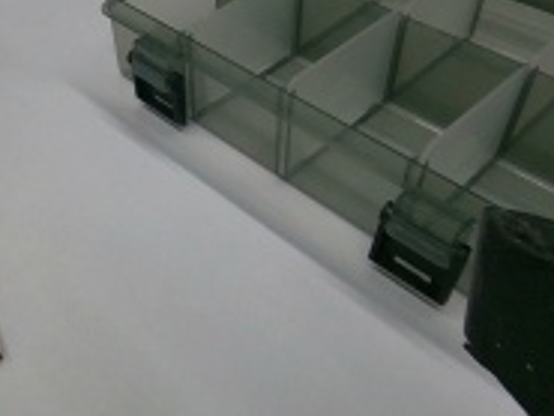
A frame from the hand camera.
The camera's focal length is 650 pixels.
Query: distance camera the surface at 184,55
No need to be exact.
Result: I'd say 23 centimeters.
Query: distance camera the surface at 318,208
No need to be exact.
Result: I'd say 23 centimeters.
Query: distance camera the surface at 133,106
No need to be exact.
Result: I'd say 27 centimeters.
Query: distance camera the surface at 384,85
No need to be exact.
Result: I'd say 26 centimeters.
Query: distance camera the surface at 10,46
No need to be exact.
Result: I'd say 29 centimeters.
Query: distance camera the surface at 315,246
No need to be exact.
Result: I'd say 22 centimeters.
